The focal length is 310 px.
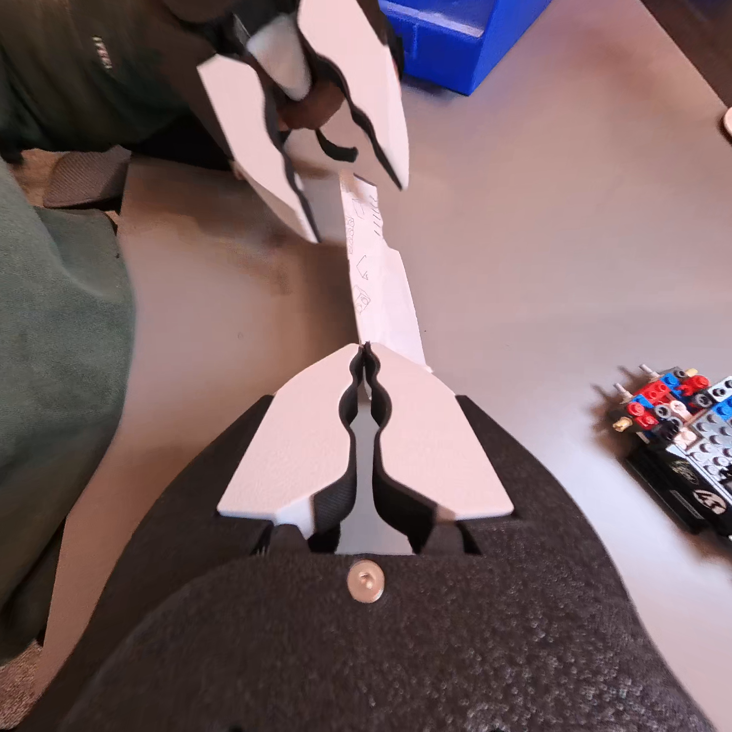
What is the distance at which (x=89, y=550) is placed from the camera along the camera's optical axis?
184 mm

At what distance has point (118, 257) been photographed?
24.1 centimetres

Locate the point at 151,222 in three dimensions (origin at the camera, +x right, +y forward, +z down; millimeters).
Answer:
(-189, 270, -126)

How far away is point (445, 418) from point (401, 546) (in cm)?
12.6

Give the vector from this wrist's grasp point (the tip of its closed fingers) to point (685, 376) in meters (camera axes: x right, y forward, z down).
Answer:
(0.193, 0.041, 0.014)

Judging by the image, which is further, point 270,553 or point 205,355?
point 205,355

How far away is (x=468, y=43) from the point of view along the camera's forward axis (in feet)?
0.84

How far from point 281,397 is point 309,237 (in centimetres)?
11.3

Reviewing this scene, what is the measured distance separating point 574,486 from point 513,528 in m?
0.16

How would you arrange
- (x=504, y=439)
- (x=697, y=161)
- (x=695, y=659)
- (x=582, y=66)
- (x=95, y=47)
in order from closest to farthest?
(x=504, y=439)
(x=695, y=659)
(x=95, y=47)
(x=697, y=161)
(x=582, y=66)

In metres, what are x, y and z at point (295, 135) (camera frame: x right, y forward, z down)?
(-0.069, 0.301, -0.226)

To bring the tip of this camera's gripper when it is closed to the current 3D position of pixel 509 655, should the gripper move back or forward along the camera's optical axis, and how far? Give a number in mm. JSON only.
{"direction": "back", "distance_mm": 102}

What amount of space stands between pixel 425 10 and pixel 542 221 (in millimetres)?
310

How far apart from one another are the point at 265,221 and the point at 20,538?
26.0 centimetres

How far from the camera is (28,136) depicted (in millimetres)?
265

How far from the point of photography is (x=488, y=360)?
212 millimetres

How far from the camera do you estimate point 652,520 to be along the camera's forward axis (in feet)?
0.57

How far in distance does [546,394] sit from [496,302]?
0.241 feet

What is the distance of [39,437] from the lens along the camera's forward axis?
16.5 cm

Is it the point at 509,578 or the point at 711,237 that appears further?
the point at 711,237

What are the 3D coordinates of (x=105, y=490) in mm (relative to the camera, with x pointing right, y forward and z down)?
(-166, 196, 79)

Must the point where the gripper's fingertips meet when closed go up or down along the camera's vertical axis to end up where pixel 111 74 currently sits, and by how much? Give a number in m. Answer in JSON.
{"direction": "up", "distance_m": 0.211}

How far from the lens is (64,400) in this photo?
17.6 centimetres

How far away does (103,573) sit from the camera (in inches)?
7.07

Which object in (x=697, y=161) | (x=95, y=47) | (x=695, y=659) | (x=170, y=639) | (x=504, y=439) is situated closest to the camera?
(x=170, y=639)

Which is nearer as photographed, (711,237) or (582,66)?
(711,237)

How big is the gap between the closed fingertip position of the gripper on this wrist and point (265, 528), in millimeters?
94
